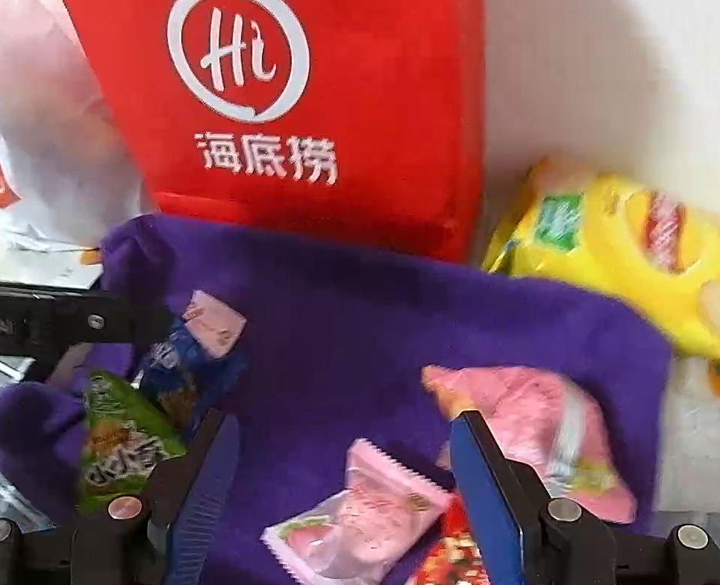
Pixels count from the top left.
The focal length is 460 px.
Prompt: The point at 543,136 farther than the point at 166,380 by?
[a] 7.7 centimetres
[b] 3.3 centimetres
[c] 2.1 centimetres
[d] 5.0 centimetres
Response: a

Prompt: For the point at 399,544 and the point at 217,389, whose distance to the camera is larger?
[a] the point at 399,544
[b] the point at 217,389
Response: b

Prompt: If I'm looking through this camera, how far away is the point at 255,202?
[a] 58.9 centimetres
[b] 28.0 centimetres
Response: b

